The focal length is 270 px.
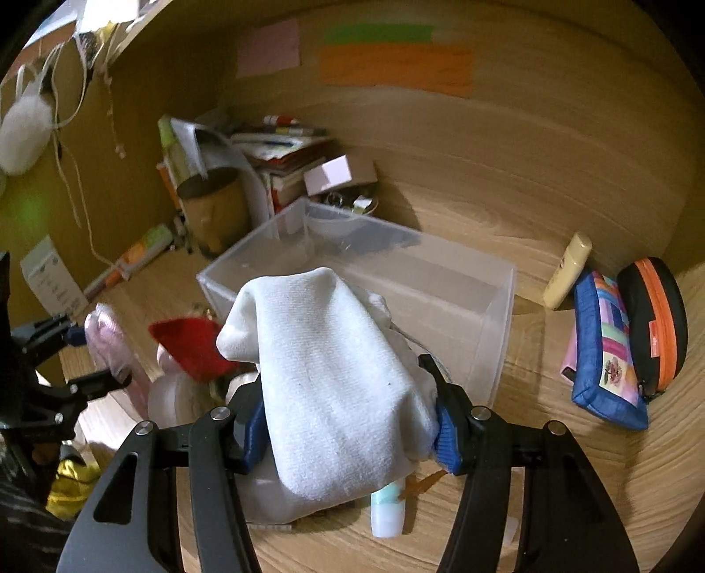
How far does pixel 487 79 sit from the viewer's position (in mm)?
199

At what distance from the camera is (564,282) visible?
246 mm

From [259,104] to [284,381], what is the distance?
0.474 m

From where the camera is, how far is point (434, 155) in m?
0.300

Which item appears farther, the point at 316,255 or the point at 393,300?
the point at 316,255

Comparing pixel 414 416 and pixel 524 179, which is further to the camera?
pixel 524 179

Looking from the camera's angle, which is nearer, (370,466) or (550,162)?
(370,466)

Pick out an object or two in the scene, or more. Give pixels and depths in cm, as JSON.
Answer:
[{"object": "pale mint tube", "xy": [387, 511], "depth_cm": 14.3}]

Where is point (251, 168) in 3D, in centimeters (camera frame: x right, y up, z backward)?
(-12.4, 16.1, -30.8)

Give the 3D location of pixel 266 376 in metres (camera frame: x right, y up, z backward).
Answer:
(-0.024, -0.024, -0.075)

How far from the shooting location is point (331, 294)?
102mm

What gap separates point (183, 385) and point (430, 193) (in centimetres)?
35.1

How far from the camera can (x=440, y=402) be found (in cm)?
8.1

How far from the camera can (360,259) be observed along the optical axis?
0.330 metres

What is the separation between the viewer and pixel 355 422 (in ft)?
0.228

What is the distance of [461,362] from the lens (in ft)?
0.797

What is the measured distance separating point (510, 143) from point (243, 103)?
1.418 feet

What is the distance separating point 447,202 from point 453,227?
3.6 centimetres
